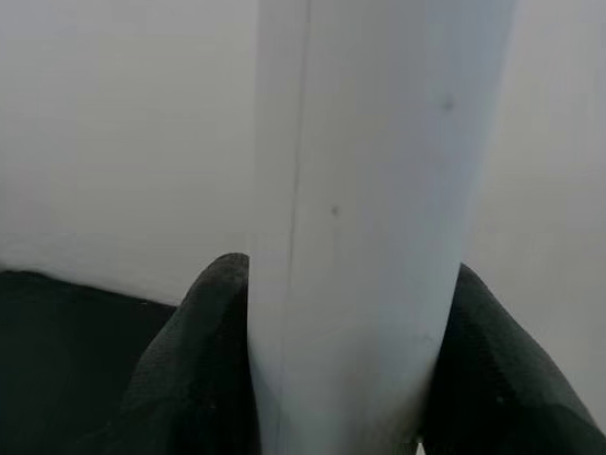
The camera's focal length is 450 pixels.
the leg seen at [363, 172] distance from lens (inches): 2.2
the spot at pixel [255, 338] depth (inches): 2.7
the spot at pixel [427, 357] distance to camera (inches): 2.7
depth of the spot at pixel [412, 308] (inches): 2.5
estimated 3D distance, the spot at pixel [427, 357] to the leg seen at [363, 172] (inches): 1.2
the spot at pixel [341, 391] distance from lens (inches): 2.5
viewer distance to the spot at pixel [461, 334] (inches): 2.7
